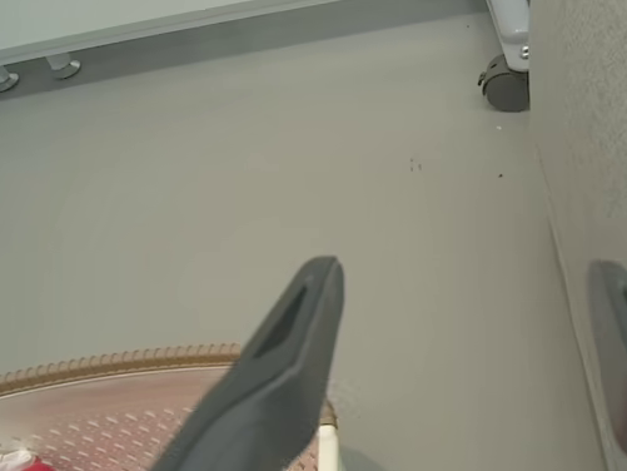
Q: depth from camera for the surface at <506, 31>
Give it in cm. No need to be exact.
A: Roughly 60 centimetres.
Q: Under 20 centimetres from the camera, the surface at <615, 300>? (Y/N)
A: Y.
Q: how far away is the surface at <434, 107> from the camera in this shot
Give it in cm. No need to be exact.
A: Close to 66 centimetres.
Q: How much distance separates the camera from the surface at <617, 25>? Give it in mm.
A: Maybe 232 millimetres.
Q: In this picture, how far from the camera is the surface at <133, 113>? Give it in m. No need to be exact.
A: Somewhere near 0.80 metres.
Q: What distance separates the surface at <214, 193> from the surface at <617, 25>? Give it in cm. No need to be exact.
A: Looks like 49 centimetres.
